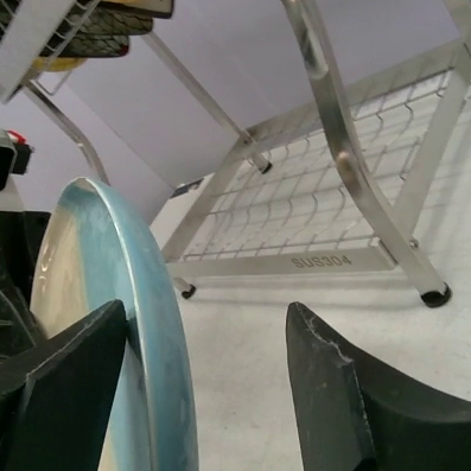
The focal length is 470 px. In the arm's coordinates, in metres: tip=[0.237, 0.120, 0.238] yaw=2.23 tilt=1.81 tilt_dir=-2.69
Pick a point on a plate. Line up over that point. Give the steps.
Plate: pixel (101, 256)
Going straight down, the gripper lands at: (205, 312)
Gap right in the image ≈ -0.046 m
Gap up in the image ≈ 0.056 m
Image right, in the arm's axes = (cos(yaw), sin(yaw)) = (cos(2.23), sin(2.23)) = (-0.612, 0.790)
Image up, in the arm's axes = (-sin(yaw), cos(yaw)) = (-0.790, -0.612)
Move = gap right × image right + gap up × image up = -0.046 × (-0.612, 0.790) + 0.056 × (-0.790, -0.612) = (-0.016, -0.071) m
New position = tip + move = (0.237, 0.120) + (-0.016, -0.071) = (0.221, 0.049) m
Distance to move = √((-0.016)² + (-0.071)²) = 0.073 m
Lined up to begin with (within 0.02 m)? 0.073 ≥ 0.02, so no
